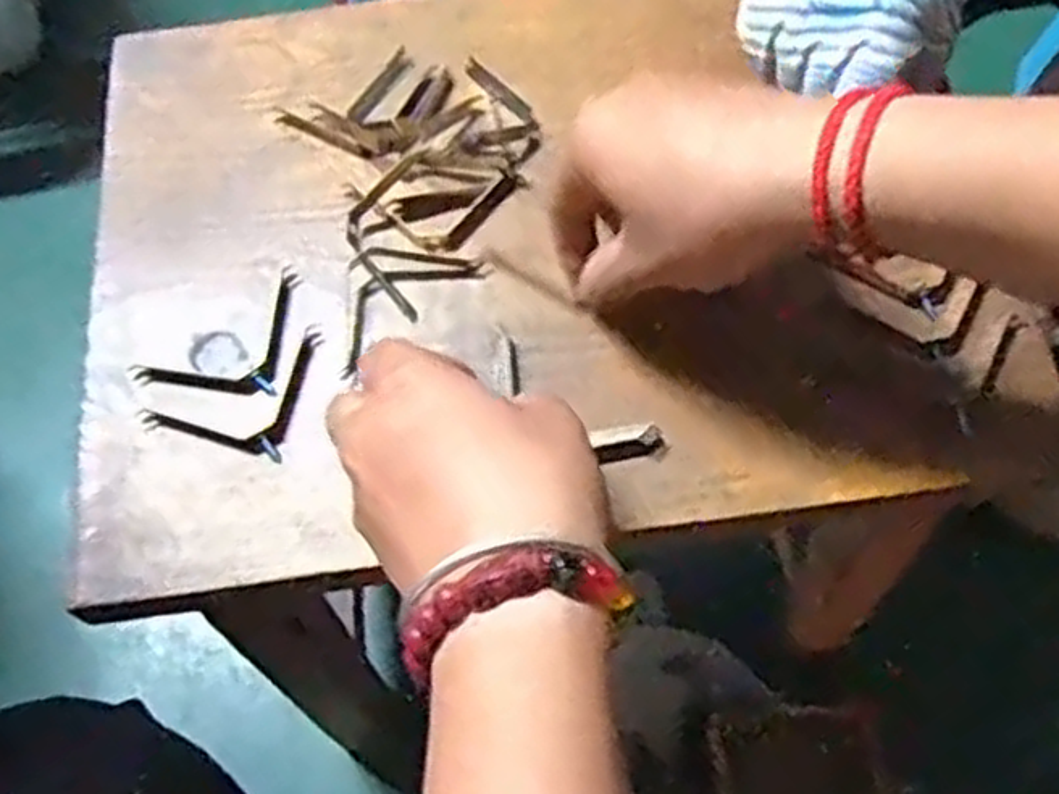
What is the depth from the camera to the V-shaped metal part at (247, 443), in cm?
44.9
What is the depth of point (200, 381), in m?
0.456
